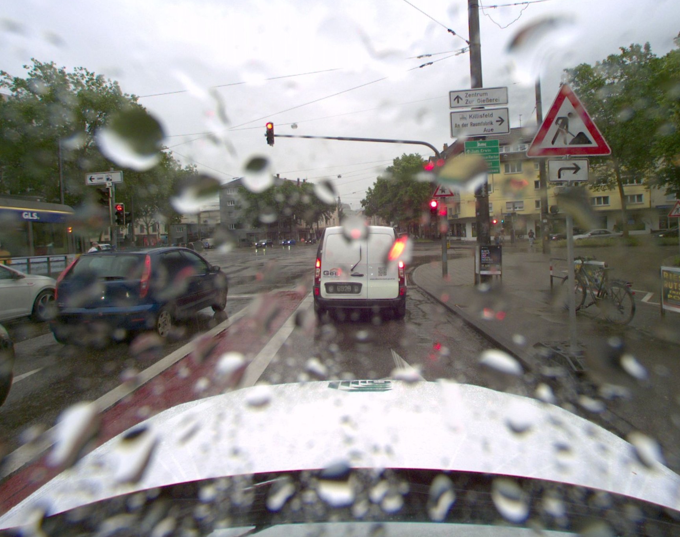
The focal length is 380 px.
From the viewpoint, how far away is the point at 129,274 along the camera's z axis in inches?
231

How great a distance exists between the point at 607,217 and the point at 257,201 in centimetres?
5910

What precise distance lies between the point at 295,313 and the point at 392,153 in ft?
21.5

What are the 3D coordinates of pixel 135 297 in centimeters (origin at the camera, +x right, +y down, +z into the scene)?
(-296, 40, 575)

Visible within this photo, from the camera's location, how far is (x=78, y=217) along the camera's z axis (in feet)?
55.5

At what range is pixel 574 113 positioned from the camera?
3614mm

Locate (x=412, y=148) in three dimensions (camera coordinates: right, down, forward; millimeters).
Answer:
(2301, -3695, 11603)

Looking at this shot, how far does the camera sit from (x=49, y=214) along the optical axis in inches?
595

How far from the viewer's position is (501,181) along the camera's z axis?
11082mm

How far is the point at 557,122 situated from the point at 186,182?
8065 centimetres

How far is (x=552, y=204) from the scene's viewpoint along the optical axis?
170ft

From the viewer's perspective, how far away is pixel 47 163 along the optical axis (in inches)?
1520

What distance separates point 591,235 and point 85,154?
5637 centimetres

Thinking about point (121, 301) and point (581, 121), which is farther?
point (121, 301)

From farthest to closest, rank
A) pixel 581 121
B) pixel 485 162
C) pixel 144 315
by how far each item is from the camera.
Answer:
1. pixel 485 162
2. pixel 144 315
3. pixel 581 121

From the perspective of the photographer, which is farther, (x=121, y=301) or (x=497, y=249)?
(x=497, y=249)

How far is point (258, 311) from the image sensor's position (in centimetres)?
825

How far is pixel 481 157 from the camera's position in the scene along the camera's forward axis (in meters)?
11.0

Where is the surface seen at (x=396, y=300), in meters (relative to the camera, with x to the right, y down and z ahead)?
(1.02, 0.55, 6.89)

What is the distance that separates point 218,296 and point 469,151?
319 inches

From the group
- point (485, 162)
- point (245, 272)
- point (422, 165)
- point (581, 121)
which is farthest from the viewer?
point (245, 272)

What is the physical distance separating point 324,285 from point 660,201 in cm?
5985

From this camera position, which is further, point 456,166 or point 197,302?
point 456,166
